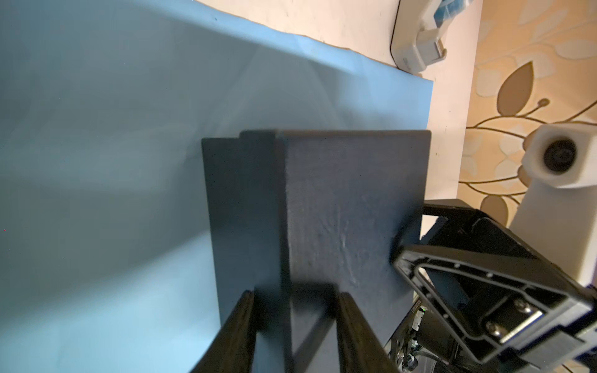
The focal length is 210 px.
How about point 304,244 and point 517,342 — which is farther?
point 517,342

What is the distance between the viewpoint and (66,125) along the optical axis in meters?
0.081

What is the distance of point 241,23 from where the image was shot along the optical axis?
12.0cm

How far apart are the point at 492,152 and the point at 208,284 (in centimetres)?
71.2

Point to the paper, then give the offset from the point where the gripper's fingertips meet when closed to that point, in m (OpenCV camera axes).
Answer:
(113,162), offset (-0.082, -0.060, -0.003)

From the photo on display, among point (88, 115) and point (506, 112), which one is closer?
point (88, 115)

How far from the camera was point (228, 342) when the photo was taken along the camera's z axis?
0.066 m

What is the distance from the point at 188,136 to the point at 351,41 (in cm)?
16.3

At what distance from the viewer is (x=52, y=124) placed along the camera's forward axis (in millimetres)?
79

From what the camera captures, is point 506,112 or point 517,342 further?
point 506,112

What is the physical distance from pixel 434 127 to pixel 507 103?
0.325 m

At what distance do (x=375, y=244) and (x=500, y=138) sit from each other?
0.645 meters

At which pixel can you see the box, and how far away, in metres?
(349, 200), 0.092 metres

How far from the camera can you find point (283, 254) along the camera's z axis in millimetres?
70

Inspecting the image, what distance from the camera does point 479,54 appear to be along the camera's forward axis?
0.533m

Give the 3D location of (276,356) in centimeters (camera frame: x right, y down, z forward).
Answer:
(-0.8, 6.1, 7.9)

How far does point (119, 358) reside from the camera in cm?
10.3

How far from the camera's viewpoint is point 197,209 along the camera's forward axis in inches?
4.67

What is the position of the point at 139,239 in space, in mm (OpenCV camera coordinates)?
(-78, 25, 102)
